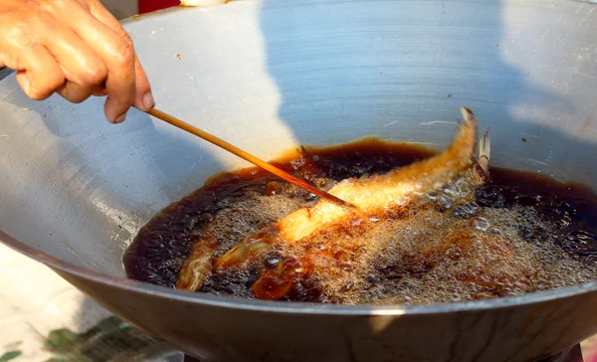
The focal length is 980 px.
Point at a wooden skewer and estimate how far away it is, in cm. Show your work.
Location: (247, 156)
Edge pixels: (149, 110), (354, 206)
Apparent size = sqrt((354 - 149)^2 + (206 - 110)^2) = 226 px
Physical size ≈ 22.0 cm
Distance = focal length * physical size / apparent size = 980 * 22.0 / 226 = 95.4 cm
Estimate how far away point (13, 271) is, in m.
1.143
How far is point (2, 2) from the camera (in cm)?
81.4
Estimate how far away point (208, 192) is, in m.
1.154
